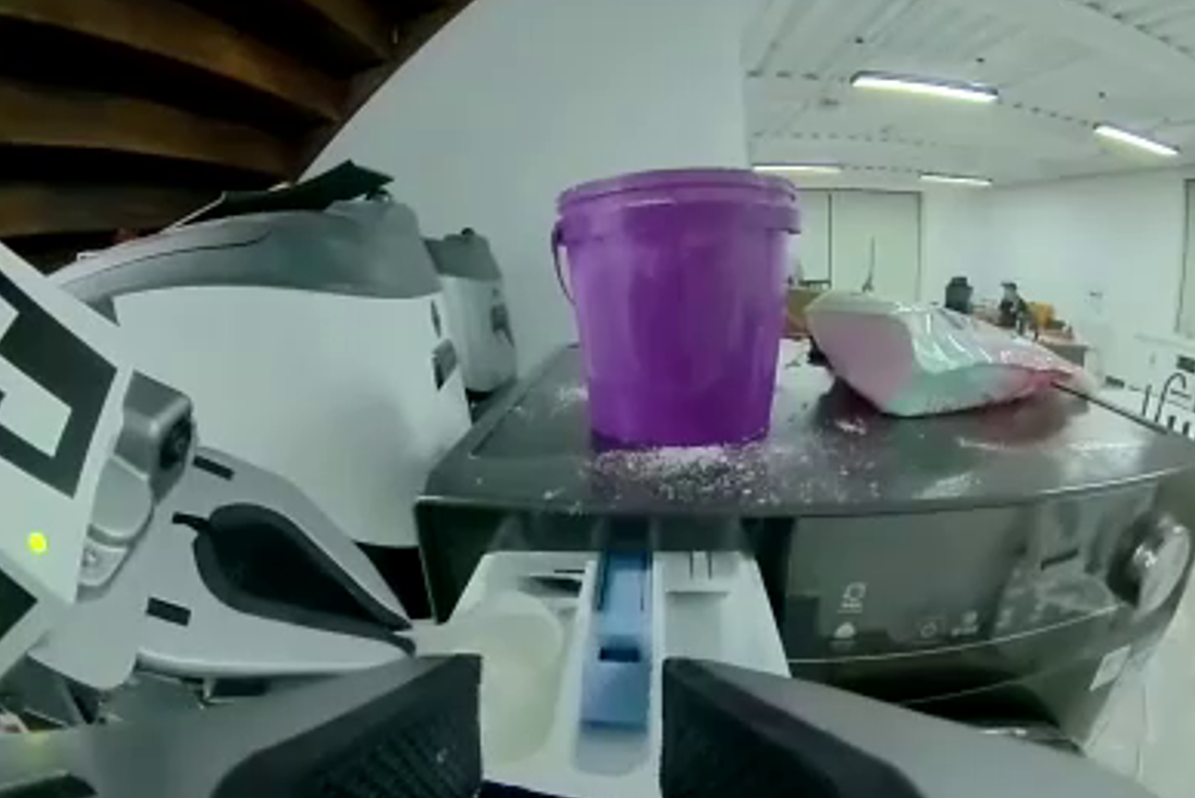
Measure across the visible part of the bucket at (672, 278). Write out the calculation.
Physical size ≈ 13.3 cm
Opposite edges: (577, 308), (783, 308)
Size in the image = 783 − 577 = 206 px
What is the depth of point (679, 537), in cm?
25.0
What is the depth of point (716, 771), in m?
0.073
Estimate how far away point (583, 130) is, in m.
1.402
